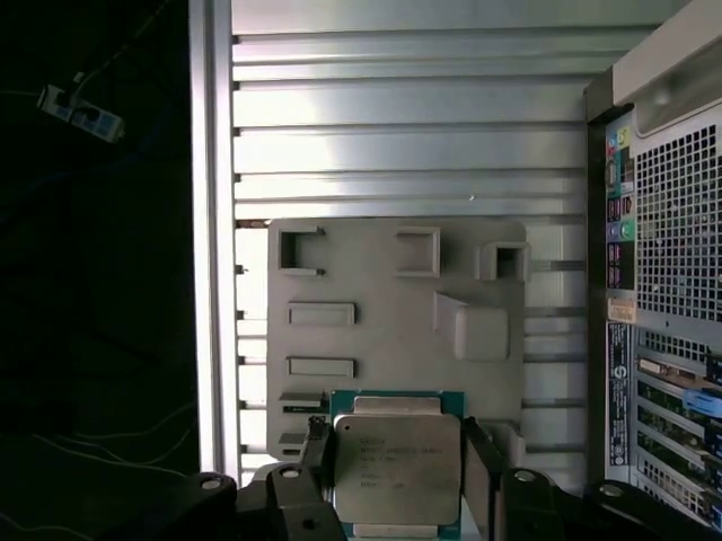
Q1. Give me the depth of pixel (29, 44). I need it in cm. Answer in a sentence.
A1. The estimated depth of pixel (29, 44) from the camera is 119.4 centimetres.

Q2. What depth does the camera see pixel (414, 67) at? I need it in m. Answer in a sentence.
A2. The depth of pixel (414, 67) is 0.379 metres.

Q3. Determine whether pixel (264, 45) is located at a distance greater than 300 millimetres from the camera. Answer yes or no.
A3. yes

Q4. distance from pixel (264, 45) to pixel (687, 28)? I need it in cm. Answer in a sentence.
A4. Pixel (264, 45) and pixel (687, 28) are 30.4 centimetres apart.

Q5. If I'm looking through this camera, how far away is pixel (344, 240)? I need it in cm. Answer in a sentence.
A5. The depth of pixel (344, 240) is 38.0 centimetres.

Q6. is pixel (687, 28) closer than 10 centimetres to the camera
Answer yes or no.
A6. no

